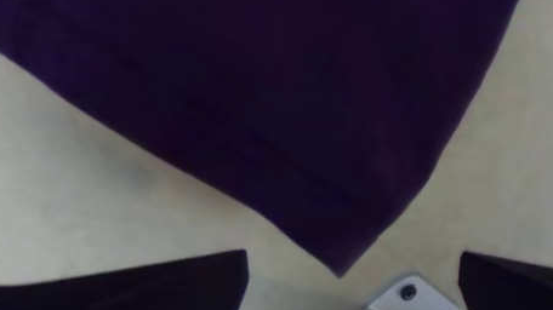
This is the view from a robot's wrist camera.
Question: Figure out whether the spot at (x=188, y=283) or the spot at (x=150, y=107) is nearer the camera.
Answer: That's the spot at (x=188, y=283).

Question: Figure out whether the spot at (x=11, y=75) or the spot at (x=180, y=247) is nearer the camera.
Answer: That's the spot at (x=11, y=75).

Question: Figure out whether the spot at (x=227, y=268) or the spot at (x=0, y=227) is nearer the camera.
Answer: That's the spot at (x=227, y=268).

Question: what depth is the spot at (x=418, y=90) at
(Unit: inches) Round it.
Answer: 5 inches, roughly.

Question: how far away is the spot at (x=180, y=247) from the spot at (x=150, y=107)
(Unit: inches) Round it.
Answer: approx 2 inches

Question: dist the spot at (x=0, y=227) to the spot at (x=188, y=283) in inches? Round it.
Answer: Close to 4 inches.

Question: What's the spatial distance between the spot at (x=227, y=268) and the spot at (x=418, y=90) in inches? Round it.
Answer: roughly 3 inches

